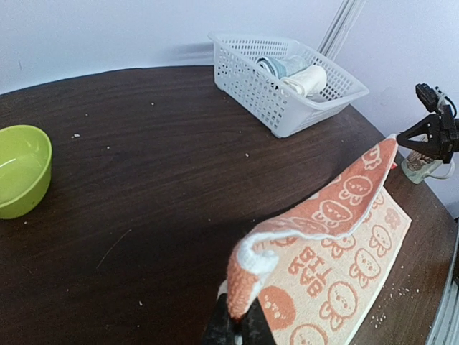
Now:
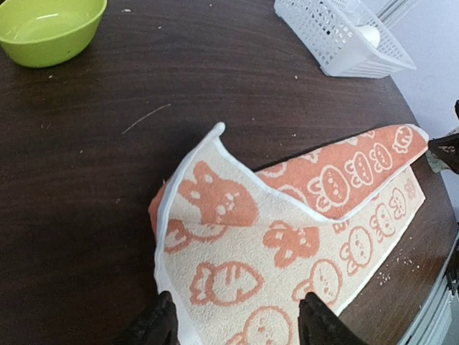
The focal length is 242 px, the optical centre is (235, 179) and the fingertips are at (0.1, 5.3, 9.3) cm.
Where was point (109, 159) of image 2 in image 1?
[91, 293]
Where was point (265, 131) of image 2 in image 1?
[223, 228]
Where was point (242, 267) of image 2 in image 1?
out of view
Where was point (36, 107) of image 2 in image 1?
[20, 254]
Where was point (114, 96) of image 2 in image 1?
[82, 233]
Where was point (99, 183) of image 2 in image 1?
[88, 315]
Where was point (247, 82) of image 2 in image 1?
[197, 182]
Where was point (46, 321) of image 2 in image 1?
out of view
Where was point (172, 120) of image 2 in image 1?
[134, 245]
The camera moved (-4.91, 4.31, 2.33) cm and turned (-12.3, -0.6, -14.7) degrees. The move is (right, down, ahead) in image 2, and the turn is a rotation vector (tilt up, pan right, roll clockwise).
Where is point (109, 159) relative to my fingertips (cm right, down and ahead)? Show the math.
Same point in image 1: (91, 293)
Lens distortion: too large to triangulate
Estimated depth ≈ 17.0 cm
Right of the camera ≈ -9.8 cm
Down from the camera ≈ -1.5 cm
Offset = (right, down, depth) - fingertips = (-9.8, -1.5, 17.0) - (0.1, 5.3, 9.3) = (-9.9, -6.8, 7.7) cm
Between the fingers? no
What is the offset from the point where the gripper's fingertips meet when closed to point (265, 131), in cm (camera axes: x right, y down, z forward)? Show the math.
Same point in image 1: (223, 228)
Lens distortion: small
Without the rotation = (223, 228) rotated by (12.3, 0.6, 14.7) degrees = (220, 172)
Parallax in x = 220 - 265 = -45 px
Pixels from centre = 220 - 235 = -15 px
Depth = (focal length × move right - pixels from centre × move ahead) / parallax = (242 × (-4.91) - (-15) × 2.33) / (-45) = (-1188.22 - (-34.95)) / (-45) = -1153.27 / (-45) = 25.6 cm
Right of the camera = (x - centre x) × depth / focal length = (265 - 235) × 25.6 / 242 = 3.2 cm
Down from the camera = (y - centre y) × depth / focal length = (131 - 179) × 25.6 / 242 = -5.1 cm
Offset = (right, down, depth) - fingertips = (3.2, -5.1, 25.6) - (0.1, 5.3, 9.3) = (3.1, -10.4, 16.3) cm
Between the fingers? no
